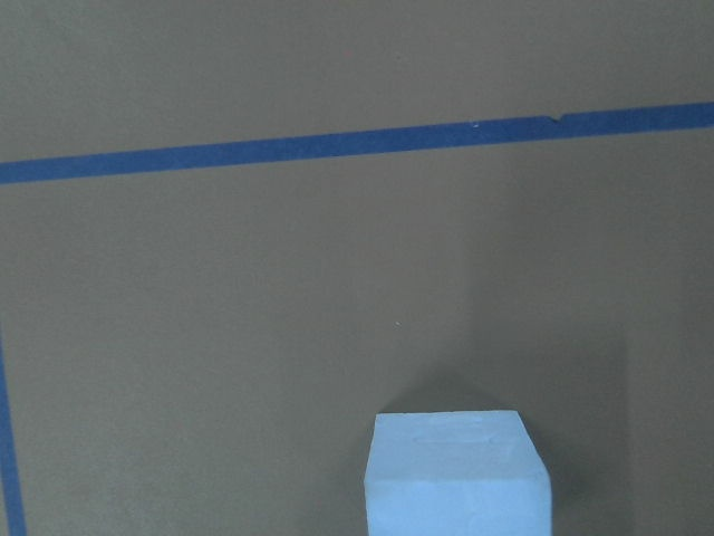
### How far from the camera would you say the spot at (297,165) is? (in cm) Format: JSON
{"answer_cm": 22.7}

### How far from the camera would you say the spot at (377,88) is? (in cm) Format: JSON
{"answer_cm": 22.0}

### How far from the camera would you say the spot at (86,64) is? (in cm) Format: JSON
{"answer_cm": 23.4}

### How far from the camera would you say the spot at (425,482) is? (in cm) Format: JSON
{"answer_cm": 17.2}

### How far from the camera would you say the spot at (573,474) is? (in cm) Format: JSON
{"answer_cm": 22.7}

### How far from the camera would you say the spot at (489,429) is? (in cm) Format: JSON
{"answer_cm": 20.9}

